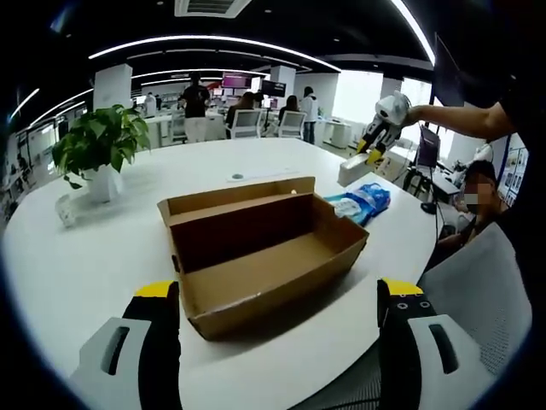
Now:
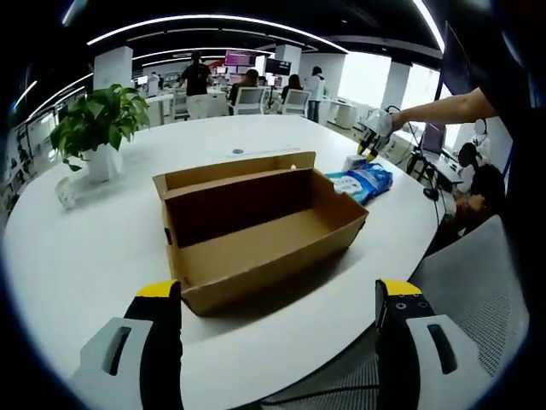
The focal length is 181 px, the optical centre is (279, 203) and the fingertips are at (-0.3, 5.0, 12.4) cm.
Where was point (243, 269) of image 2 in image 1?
[250, 295]
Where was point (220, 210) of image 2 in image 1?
[225, 237]
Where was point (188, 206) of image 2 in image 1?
[193, 232]
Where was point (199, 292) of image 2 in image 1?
[209, 318]
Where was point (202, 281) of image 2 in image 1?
[210, 307]
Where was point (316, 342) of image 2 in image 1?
[320, 361]
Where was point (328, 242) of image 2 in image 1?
[331, 265]
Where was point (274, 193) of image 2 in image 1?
[276, 219]
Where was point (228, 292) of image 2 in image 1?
[235, 317]
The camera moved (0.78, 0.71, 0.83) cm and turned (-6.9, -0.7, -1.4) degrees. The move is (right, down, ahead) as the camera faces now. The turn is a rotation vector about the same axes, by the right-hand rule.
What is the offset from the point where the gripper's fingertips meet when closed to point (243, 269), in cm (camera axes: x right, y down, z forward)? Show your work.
Match in image 1: (250, 295)
Lens distortion: small
Corrected for the turn = (250, 295) rotated by (6.9, 0.7, 1.4) degrees = (252, 268)
Shift in x = 252 - 243 = 9 px, too small to triangulate
Depth ≈ 26.0 cm
Right of the camera ≈ -5.6 cm
Down from the camera ≈ 10.2 cm
From the fingertips = (right, down, depth) - fingertips = (-5.6, 10.2, 26.0) - (-0.3, 5.0, 12.4) = (-5.3, 5.2, 13.6) cm
Between the fingers? no
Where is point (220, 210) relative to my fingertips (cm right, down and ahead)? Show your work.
Match in image 1: (225, 237)
Lens distortion: small
Corrected for the turn = (225, 237) rotated by (6.9, 0.7, 1.4) degrees = (228, 213)
Shift in x = 228 - 220 = 8 px, too small to triangulate
Depth ≈ 29.4 cm
Right of the camera ≈ -10.0 cm
Down from the camera ≈ 1.3 cm
From the fingertips = (right, down, depth) - fingertips = (-10.0, 1.3, 29.4) - (-0.3, 5.0, 12.4) = (-9.7, -3.7, 17.0) cm
Between the fingers? no
